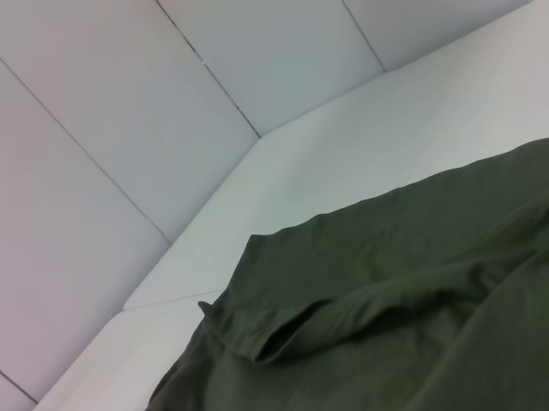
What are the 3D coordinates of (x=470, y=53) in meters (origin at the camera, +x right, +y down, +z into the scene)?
(0.325, -0.262, 0.895)

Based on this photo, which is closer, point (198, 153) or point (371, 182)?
point (371, 182)

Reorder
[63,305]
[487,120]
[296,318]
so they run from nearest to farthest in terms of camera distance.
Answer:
[296,318], [487,120], [63,305]

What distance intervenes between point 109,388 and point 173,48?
0.82 metres

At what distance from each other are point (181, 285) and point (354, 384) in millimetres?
513

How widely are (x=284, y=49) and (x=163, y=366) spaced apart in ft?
2.59

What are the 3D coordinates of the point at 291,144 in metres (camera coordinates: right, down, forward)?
(0.026, -0.140, 1.157)

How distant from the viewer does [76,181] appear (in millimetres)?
1025

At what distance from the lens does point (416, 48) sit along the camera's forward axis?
107.4 centimetres

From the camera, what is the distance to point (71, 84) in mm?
1059

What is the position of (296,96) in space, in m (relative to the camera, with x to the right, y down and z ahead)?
(0.041, -0.271, 1.273)

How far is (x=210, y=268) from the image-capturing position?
0.85 m

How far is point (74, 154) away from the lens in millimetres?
1032

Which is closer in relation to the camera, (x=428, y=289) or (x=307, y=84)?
(x=428, y=289)

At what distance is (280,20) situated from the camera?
115.8cm

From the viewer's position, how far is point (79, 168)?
1035mm

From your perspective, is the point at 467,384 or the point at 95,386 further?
the point at 95,386

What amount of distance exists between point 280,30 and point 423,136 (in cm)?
56.7

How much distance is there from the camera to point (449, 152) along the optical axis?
2.127ft

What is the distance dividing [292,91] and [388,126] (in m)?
0.46

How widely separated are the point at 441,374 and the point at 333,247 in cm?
27.6

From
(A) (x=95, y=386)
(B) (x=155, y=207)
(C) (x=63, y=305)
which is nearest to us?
(A) (x=95, y=386)

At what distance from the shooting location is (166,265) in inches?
40.32
